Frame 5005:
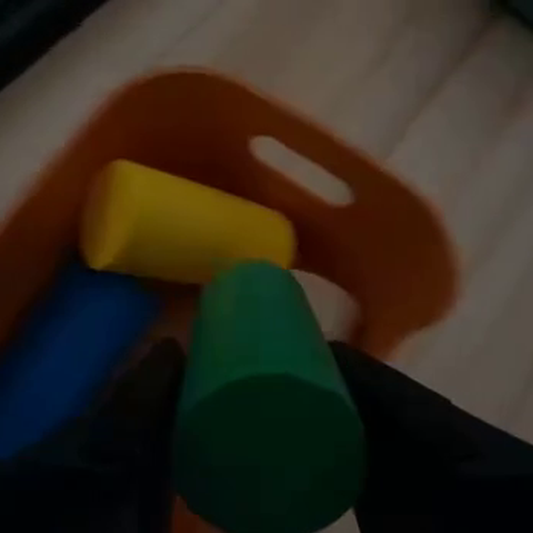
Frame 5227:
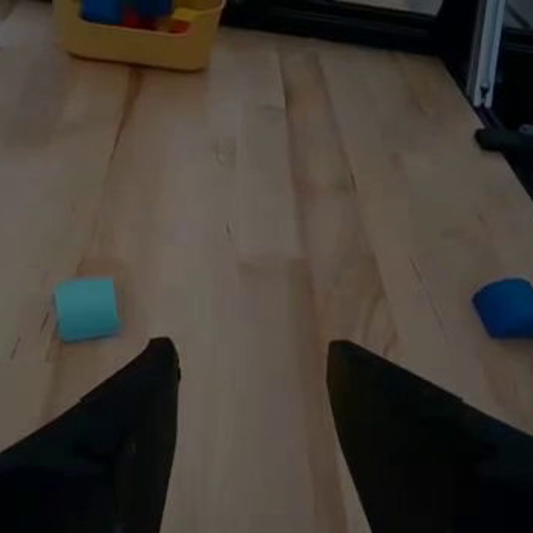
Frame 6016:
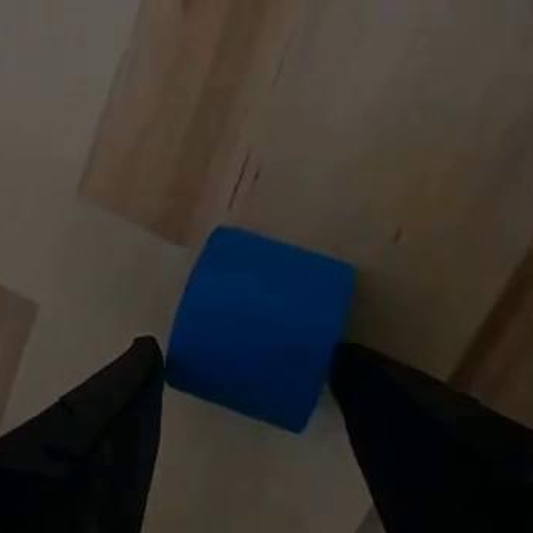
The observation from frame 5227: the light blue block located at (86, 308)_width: 1.2in
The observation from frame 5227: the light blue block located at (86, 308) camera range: 9.8in
